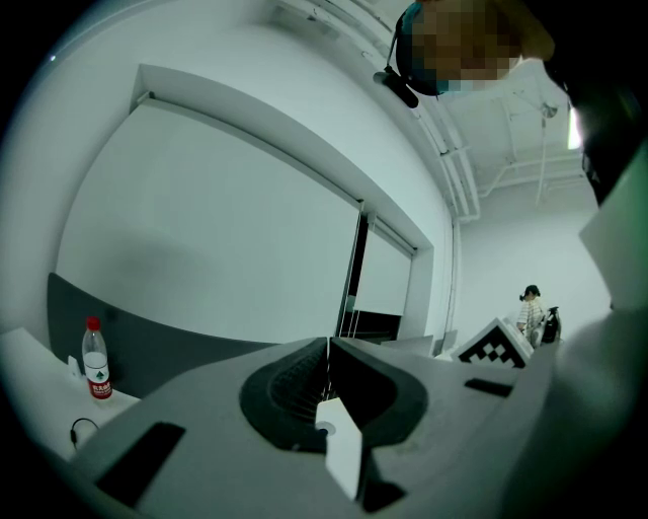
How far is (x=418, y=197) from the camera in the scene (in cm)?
107.7

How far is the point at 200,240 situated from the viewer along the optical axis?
0.419 metres

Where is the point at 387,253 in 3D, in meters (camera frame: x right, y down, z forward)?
(0.465, -0.033, 1.070)

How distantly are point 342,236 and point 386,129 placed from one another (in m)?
0.954

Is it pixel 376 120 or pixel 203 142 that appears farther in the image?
pixel 376 120

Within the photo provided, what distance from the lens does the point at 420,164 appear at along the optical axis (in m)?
1.255

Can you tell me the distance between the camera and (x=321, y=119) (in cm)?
54.4

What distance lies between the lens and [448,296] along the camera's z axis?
1574mm

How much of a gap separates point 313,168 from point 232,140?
39.1cm

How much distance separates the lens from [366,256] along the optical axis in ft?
3.069

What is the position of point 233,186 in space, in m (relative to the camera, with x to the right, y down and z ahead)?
(-0.332, -0.267, 0.483)

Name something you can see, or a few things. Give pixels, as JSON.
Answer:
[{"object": "black cable", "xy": [73, 435]}, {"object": "water bottle", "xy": [96, 360]}, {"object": "checkered marker cube", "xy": [496, 344]}]

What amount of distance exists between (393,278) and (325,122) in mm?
1080

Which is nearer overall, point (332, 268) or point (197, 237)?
point (197, 237)

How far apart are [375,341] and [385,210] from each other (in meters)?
0.939

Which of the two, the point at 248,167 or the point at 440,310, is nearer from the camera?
the point at 248,167

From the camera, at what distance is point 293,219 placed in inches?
24.31

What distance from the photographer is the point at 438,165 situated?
135.1 cm
